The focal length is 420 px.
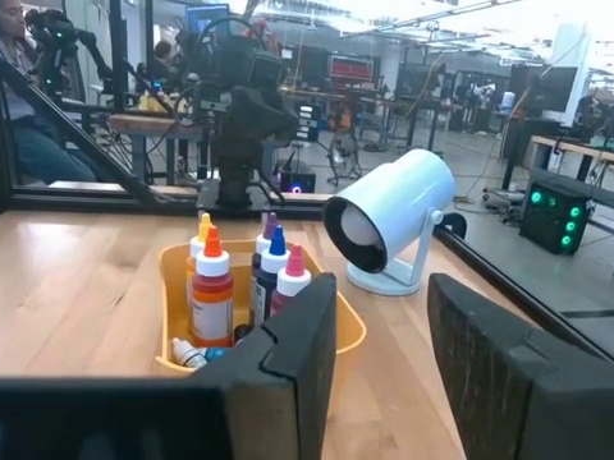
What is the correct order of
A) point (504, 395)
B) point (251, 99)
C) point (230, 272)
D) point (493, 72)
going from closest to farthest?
1. point (504, 395)
2. point (230, 272)
3. point (251, 99)
4. point (493, 72)

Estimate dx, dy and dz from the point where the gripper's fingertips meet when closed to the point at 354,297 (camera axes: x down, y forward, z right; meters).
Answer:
(0.066, 0.416, 0.040)

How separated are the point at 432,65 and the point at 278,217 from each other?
439.7 centimetres

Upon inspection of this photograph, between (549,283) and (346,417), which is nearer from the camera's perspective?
(346,417)

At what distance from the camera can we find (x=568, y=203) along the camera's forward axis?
10.764ft

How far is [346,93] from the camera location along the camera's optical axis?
4568mm

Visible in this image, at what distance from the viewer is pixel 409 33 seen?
4460 millimetres

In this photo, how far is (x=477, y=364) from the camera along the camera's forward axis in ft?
0.25

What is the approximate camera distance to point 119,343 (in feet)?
1.32

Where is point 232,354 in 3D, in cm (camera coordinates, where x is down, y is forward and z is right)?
(2.0, 6.6, -1.2)

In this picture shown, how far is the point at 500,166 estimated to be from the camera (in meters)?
4.34

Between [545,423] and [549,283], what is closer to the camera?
[545,423]

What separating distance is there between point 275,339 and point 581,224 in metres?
4.02

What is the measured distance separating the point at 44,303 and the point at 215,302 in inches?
8.59

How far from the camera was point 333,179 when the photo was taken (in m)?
3.75

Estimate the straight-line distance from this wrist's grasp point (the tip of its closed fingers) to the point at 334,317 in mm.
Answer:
21

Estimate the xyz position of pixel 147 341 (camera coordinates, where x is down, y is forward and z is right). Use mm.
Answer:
(106, 409, -149)

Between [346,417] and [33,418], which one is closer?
[33,418]

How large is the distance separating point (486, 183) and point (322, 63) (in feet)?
7.40

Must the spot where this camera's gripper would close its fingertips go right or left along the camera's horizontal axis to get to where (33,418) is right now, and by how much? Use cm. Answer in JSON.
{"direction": "left", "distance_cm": 4.4}

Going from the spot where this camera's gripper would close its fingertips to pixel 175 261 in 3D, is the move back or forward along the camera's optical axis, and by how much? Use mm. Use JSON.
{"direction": "forward", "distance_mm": 319}

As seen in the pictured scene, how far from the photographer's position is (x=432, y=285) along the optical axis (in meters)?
0.10

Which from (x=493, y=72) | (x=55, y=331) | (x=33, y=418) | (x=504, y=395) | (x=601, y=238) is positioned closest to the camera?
(x=33, y=418)

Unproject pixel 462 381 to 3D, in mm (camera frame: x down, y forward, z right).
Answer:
(32, 84, 33)

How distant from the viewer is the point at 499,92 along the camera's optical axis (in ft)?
14.69

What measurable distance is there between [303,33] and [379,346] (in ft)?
15.19

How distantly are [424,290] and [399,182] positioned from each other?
15.7 centimetres
